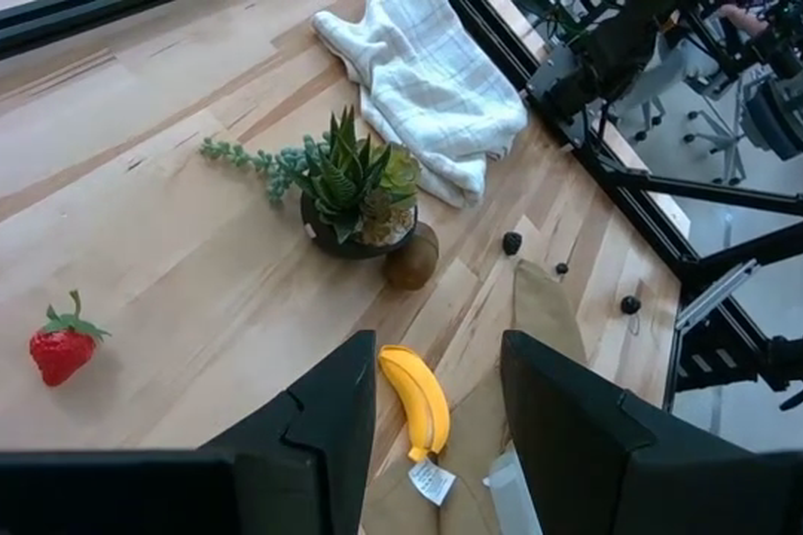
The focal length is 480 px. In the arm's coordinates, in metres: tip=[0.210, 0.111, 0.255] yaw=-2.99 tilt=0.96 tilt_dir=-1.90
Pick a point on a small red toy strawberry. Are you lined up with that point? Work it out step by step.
Small red toy strawberry: at (67, 336)
Spot straight below the gripper: (193, 459)
Error right in the image ≈ -0.087 m
Error up in the image ≈ 0.061 m
Image right, in the arm's axes = (cos(yaw), sin(yaw)) = (cos(-2.99), sin(-2.99)) = (-0.989, -0.151)
Image up, in the arm's axes = (-sin(yaw), cos(yaw)) = (0.151, -0.989)
Move = error right × image right + error up × image up = -0.087 × (-0.989, -0.151) + 0.061 × (0.151, -0.989) = (0.095, -0.047) m
Goal = tip + move = (0.210, 0.111) + (0.095, -0.047) = (0.305, 0.064) m
Distance to move = √(0.095² + (-0.047)²) = 0.106 m
Lined up (within 0.02 m)? 0.106 ≥ 0.02, so no
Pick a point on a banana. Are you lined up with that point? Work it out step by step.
Banana: at (411, 378)
Spot straight below the gripper: (193, 459)
Error right in the image ≈ 0.156 m
Error up in the image ≈ 0.070 m
Image right, in the arm's axes = (cos(yaw), sin(yaw)) = (cos(-2.99), sin(-2.99)) = (-0.989, -0.151)
Image up, in the arm's axes = (-sin(yaw), cos(yaw)) = (0.151, -0.989)
Move = error right × image right + error up × image up = 0.156 × (-0.989, -0.151) + 0.070 × (0.151, -0.989) = (-0.144, -0.093) m
Goal = tip + move = (0.210, 0.111) + (-0.144, -0.093) = (0.066, 0.018) m
Distance to move = √((-0.144)² + (-0.093)²) = 0.171 m
Lined up (within 0.02 m)? 0.171 ≥ 0.02, so no
